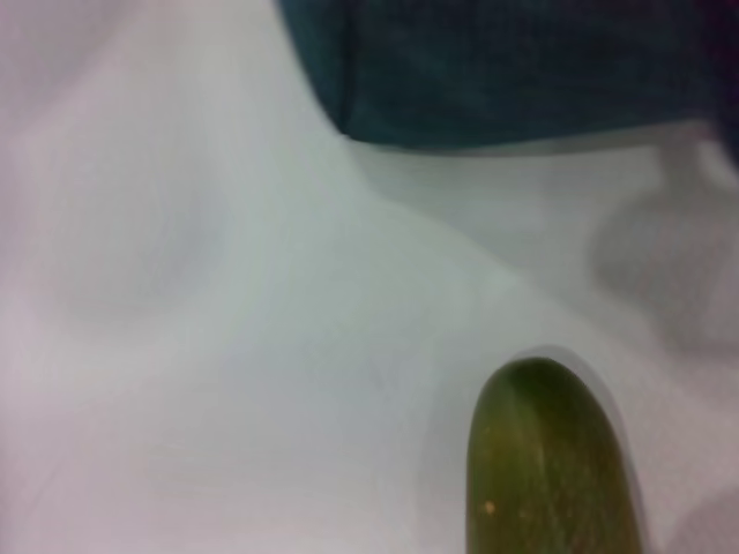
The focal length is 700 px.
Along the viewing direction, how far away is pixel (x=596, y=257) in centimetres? 22.9 centimetres
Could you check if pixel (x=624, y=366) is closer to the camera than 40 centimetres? yes
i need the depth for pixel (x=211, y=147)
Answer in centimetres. 24.3 centimetres
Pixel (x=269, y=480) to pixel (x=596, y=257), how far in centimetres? 12.7 centimetres
